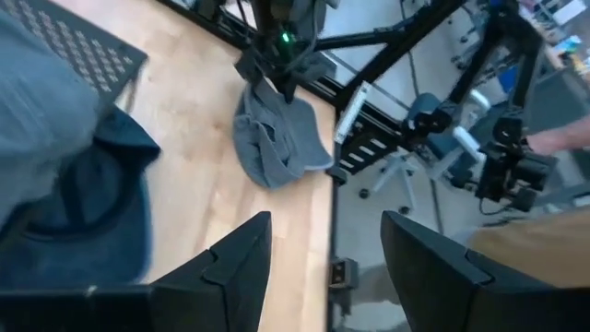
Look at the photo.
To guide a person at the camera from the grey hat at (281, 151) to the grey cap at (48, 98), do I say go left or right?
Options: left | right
left

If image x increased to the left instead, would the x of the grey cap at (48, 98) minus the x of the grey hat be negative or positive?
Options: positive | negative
positive

